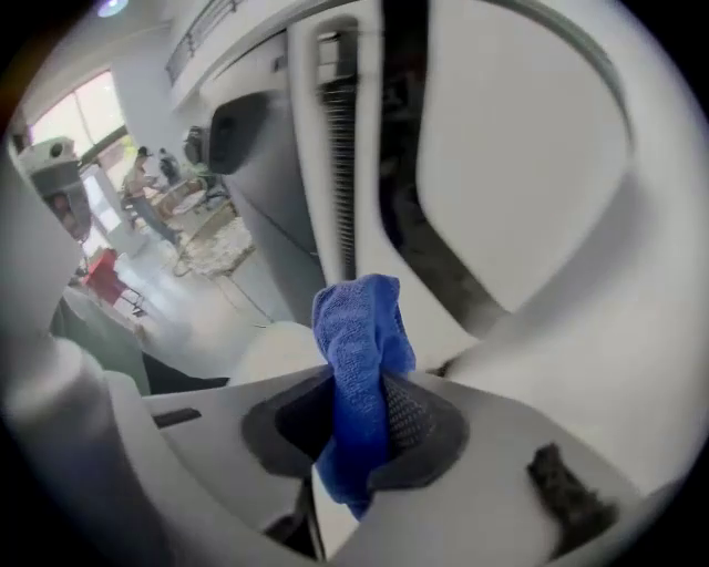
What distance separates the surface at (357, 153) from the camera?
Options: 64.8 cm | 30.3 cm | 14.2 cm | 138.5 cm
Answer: 14.2 cm
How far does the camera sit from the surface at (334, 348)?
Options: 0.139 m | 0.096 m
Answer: 0.096 m
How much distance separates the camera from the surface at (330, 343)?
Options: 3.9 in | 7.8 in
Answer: 3.9 in
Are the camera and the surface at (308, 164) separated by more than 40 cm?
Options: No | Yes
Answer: No
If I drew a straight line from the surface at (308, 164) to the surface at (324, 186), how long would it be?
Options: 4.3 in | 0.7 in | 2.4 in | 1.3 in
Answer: 1.3 in
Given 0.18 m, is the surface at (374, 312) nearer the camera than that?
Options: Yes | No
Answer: Yes
